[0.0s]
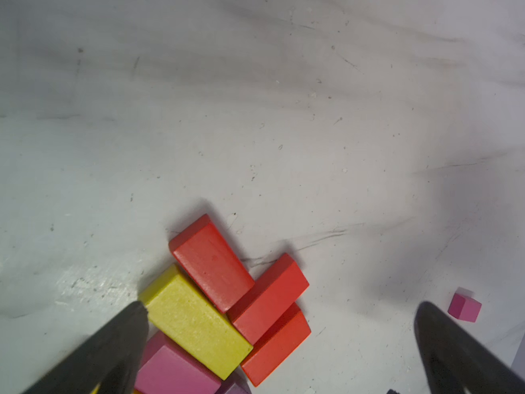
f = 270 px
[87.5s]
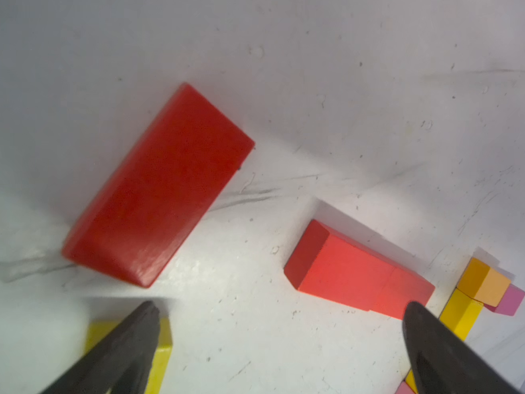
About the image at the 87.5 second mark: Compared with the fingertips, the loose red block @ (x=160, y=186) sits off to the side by 39 millimeters to the left.
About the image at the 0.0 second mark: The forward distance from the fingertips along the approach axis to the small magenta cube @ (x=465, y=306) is 190 millimeters.
